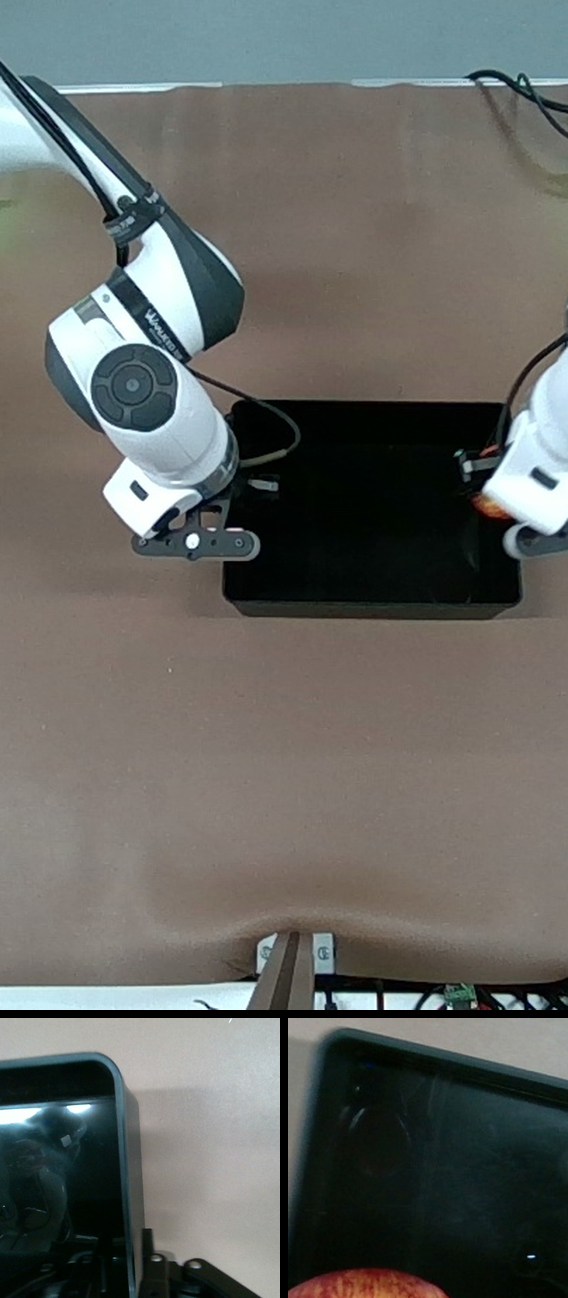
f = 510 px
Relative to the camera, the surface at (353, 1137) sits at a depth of 32.8 centimeters.
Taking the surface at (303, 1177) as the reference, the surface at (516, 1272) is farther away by 12.4 centimeters.
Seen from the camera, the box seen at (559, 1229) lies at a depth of 35.4 centimeters.
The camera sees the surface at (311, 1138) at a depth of 23.4 centimeters.
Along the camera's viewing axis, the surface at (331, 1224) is 33.9 centimeters out.
